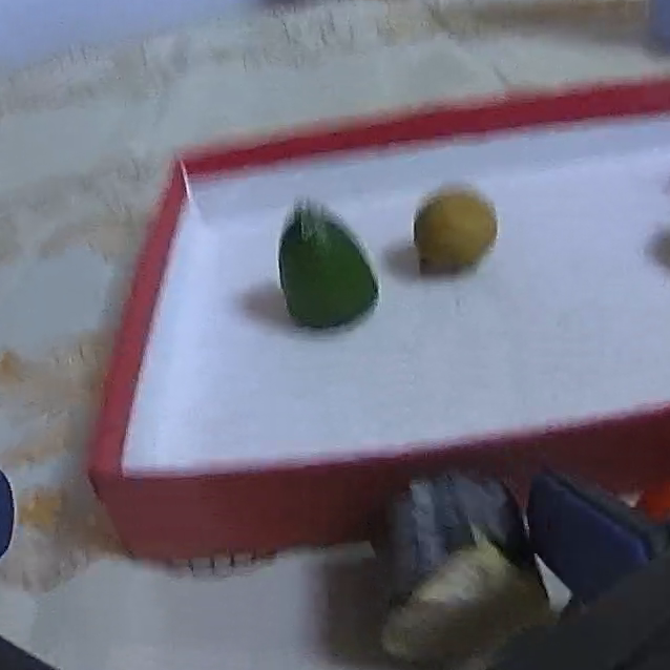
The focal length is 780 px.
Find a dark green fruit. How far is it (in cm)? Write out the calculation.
Location: (326, 273)
Endpoints: (305, 204), (341, 326)
Size in pixels = sqrt((341 - 305)**2 + (326 - 204)**2) = 127 px
True size ~ 4.1 cm
Distance from the camera = focal length * true size / size in pixels = 780 * 4.1 / 127 = 25.2 cm
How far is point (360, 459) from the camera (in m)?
0.16
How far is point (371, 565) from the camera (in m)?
0.18
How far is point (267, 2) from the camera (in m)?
0.96
